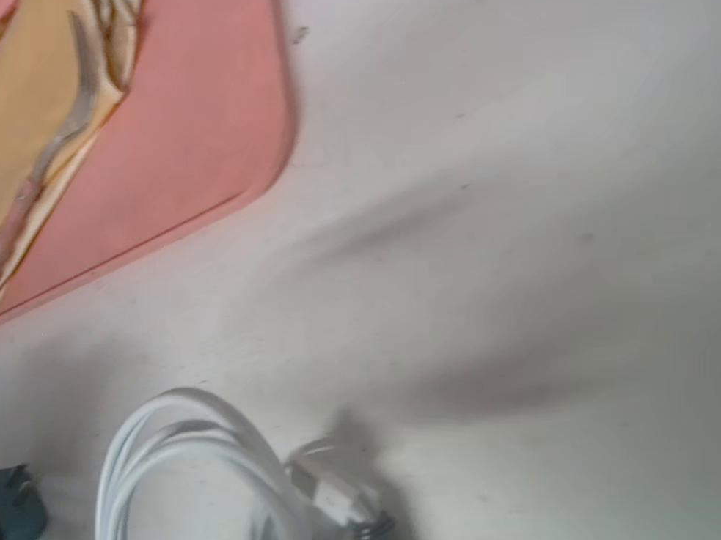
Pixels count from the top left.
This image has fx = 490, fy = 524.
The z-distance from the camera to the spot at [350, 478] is 18.6 cm.
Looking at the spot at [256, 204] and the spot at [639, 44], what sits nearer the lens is the spot at [639, 44].
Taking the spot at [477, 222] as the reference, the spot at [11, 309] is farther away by 11.7 cm.
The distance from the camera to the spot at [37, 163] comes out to 30.0 cm.
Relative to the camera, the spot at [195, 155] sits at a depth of 25.3 cm.
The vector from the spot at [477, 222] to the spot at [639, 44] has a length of 7.2 cm.
